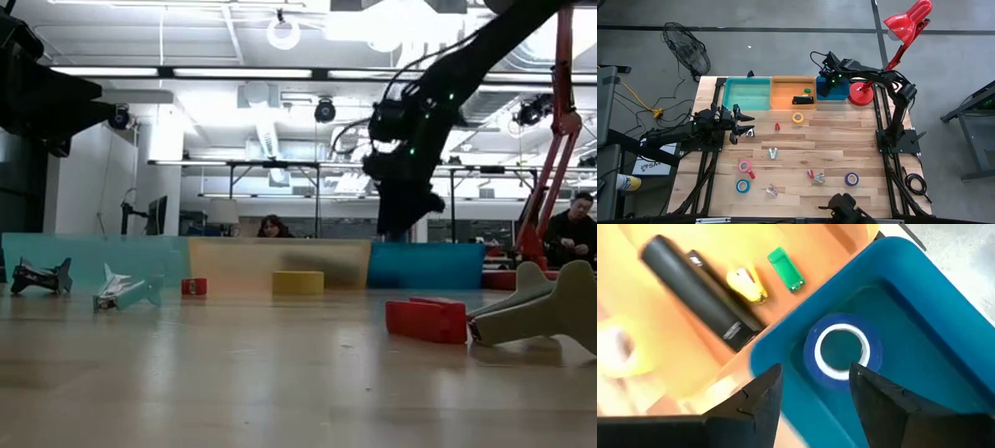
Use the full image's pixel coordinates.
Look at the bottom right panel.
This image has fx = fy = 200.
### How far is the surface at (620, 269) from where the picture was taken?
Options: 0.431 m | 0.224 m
0.224 m

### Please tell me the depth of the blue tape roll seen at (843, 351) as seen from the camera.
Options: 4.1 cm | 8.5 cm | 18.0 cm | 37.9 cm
18.0 cm

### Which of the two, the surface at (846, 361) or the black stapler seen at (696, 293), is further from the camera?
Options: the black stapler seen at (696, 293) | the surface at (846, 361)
the surface at (846, 361)

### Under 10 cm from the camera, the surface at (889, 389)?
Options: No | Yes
Yes

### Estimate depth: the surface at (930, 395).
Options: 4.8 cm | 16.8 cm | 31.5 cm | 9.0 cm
16.8 cm

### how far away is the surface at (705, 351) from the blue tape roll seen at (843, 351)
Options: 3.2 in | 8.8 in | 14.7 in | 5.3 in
5.3 in

